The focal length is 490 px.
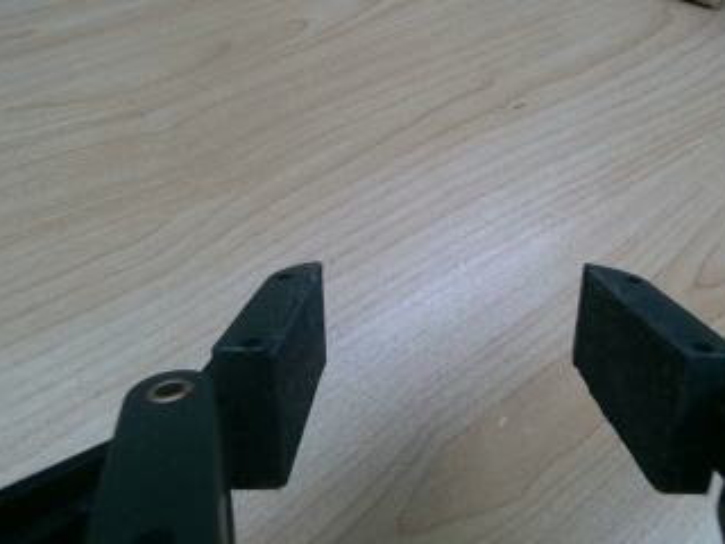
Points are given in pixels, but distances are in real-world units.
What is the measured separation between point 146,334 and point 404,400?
84 mm

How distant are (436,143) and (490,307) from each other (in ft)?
0.264

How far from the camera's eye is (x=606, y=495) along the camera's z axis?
0.421 ft

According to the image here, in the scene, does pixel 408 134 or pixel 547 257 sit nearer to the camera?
pixel 547 257

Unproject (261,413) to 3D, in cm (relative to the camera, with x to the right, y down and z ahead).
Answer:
(-1.5, 2.1, 7.4)

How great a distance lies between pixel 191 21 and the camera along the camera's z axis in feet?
0.858

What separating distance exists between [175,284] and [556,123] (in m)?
0.170

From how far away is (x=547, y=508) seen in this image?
0.127m

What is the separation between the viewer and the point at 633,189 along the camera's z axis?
7.47 inches

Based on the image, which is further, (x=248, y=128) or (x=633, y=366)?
(x=248, y=128)

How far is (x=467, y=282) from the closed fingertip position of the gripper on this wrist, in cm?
5.8

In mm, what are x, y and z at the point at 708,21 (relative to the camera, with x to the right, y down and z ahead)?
(194, -141, 259)

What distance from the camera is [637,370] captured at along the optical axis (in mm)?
76

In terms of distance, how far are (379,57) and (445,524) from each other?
20.7 cm

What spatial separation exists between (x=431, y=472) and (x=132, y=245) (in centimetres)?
12.7

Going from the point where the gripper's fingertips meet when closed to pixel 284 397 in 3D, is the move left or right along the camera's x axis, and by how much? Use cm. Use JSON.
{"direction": "left", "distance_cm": 3.1}

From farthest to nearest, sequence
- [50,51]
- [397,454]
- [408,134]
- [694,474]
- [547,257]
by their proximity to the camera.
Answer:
[50,51], [408,134], [547,257], [397,454], [694,474]

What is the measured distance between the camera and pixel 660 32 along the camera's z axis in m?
0.254

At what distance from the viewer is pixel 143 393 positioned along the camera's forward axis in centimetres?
6.9

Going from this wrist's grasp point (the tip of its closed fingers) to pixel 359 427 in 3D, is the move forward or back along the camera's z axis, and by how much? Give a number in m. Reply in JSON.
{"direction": "forward", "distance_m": 0.029}

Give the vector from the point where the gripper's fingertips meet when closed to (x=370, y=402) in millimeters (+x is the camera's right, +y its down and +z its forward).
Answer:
(-17, 31, 33)

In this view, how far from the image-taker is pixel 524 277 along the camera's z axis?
168 mm

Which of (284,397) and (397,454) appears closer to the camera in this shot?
(284,397)

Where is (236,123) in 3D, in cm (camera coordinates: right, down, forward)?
(-5.3, -6.4, 21.6)

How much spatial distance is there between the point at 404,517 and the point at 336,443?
27mm

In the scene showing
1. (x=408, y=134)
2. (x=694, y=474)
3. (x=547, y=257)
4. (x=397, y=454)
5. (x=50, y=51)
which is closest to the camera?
(x=694, y=474)

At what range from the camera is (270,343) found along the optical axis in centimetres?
7.3
